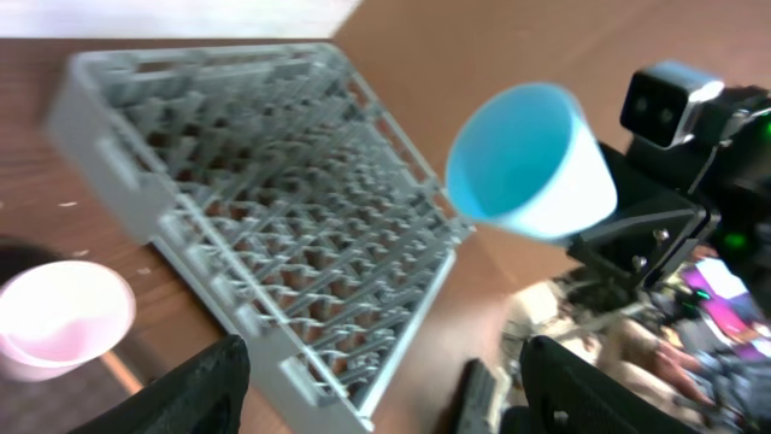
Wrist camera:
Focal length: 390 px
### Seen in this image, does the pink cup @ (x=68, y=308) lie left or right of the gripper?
left

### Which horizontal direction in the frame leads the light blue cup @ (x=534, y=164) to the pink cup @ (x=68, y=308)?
left

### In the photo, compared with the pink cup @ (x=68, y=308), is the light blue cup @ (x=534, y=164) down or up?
up

